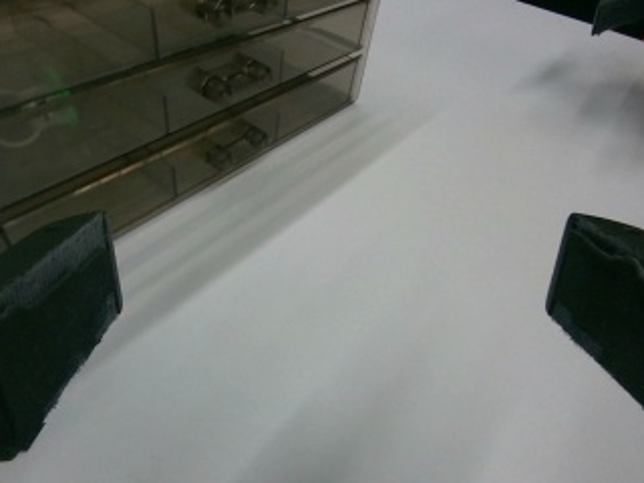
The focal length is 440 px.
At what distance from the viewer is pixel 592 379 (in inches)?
7.07

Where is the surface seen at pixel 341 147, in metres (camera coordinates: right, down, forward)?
(0.011, -0.057, 0.266)

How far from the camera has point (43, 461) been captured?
127 mm

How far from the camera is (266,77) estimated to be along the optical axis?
0.694ft

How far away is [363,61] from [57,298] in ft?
0.852

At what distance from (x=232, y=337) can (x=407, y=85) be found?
0.252 metres

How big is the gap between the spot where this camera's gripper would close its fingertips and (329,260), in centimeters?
9.0

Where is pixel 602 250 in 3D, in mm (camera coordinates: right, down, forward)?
(47, 2, 75)

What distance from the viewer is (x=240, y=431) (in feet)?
0.470

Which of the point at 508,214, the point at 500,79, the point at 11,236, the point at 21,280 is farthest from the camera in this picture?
the point at 500,79

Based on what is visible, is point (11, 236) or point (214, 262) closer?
point (11, 236)

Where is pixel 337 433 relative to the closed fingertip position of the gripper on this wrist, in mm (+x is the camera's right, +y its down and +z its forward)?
(0, 63, 36)

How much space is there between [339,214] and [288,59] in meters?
0.083

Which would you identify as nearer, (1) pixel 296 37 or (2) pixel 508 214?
(1) pixel 296 37

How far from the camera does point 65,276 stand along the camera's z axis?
6.9 centimetres

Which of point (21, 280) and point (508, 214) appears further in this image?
point (508, 214)

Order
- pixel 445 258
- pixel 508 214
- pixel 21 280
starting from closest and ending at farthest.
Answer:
pixel 21 280
pixel 445 258
pixel 508 214

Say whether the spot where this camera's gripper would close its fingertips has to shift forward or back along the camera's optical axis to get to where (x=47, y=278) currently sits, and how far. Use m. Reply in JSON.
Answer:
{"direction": "back", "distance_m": 0.048}

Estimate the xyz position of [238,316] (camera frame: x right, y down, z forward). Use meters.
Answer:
(-0.033, 0.030, 0.173)

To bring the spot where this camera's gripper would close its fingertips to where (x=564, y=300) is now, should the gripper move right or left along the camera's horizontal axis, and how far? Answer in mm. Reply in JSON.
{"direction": "right", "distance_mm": 41}

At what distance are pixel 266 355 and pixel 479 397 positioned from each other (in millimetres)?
82

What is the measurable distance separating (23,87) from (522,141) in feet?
0.944

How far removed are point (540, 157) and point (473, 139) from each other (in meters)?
0.044

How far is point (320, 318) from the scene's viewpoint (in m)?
0.179

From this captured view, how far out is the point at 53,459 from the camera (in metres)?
0.128

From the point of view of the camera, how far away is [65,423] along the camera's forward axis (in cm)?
13.6

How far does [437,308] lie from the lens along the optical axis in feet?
0.631
